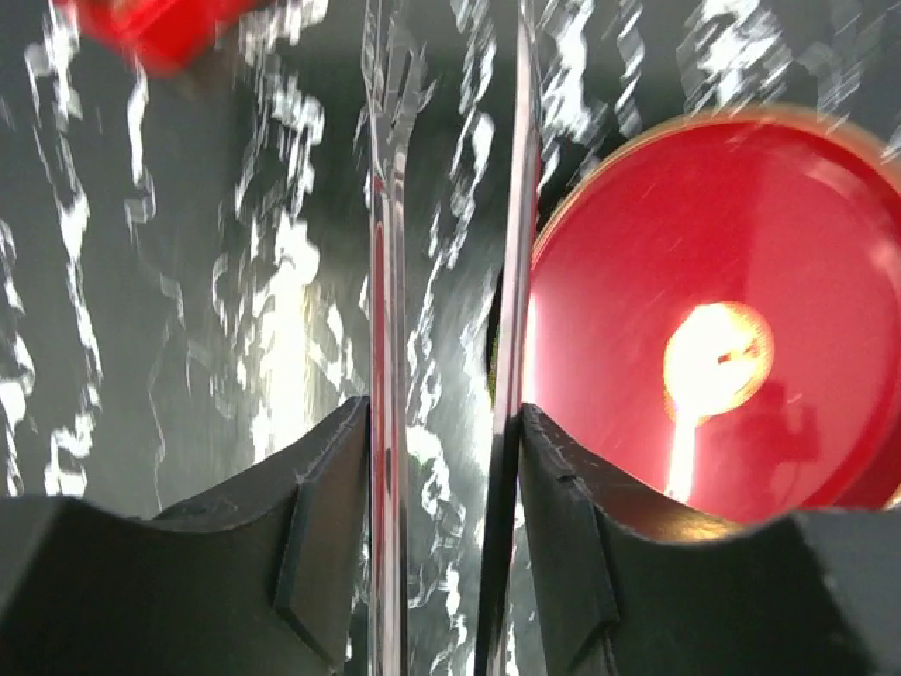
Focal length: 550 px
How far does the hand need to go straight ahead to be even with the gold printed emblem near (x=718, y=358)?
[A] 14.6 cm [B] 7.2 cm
A
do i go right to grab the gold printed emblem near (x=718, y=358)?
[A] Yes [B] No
A
